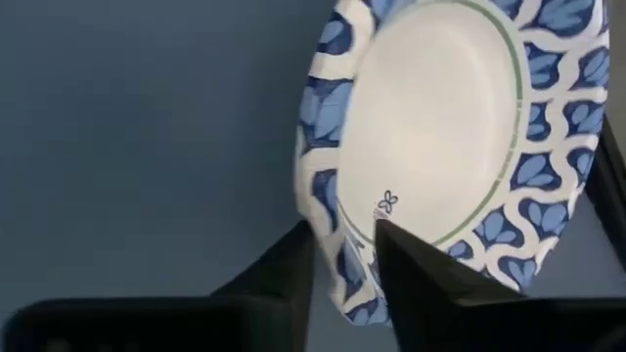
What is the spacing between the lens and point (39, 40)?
0.088 metres

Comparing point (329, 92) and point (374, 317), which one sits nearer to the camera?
point (329, 92)

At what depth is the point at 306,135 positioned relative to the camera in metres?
0.092

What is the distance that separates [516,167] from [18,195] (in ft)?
0.776

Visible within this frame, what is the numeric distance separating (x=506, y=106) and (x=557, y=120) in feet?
0.095

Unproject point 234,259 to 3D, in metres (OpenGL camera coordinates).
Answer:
(-0.034, -0.034, -0.133)

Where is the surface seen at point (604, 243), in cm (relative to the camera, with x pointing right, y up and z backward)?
(32.1, -7.1, -34.8)

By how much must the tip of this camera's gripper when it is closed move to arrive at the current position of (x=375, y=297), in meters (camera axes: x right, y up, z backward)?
(0.012, -0.026, -0.010)

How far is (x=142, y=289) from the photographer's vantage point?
4.60 inches

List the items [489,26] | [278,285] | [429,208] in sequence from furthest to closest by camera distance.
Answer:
[429,208] → [489,26] → [278,285]

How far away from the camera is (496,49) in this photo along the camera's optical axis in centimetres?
16.6

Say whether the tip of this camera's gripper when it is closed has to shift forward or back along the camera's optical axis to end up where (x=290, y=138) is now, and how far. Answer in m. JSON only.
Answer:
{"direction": "forward", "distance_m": 0.025}

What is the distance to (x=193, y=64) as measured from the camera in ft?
0.356

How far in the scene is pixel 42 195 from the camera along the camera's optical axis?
0.095 m

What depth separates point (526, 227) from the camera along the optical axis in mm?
189

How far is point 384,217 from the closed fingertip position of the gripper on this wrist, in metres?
0.066

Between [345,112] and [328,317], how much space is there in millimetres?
113

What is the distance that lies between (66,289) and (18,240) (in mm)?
22

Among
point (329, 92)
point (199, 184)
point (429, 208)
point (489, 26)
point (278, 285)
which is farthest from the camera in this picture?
point (429, 208)

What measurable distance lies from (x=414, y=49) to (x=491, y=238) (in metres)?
0.122

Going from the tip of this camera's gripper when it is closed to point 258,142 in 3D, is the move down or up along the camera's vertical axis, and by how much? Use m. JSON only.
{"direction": "up", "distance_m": 0.034}

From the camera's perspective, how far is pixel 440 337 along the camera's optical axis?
0.205 feet

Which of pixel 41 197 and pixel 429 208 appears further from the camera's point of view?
pixel 429 208

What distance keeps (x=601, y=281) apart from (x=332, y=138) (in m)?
0.447

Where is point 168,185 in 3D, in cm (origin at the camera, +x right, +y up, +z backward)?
(-5.3, -0.2, -11.4)

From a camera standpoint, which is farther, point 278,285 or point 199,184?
point 199,184

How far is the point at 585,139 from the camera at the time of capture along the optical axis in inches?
7.04
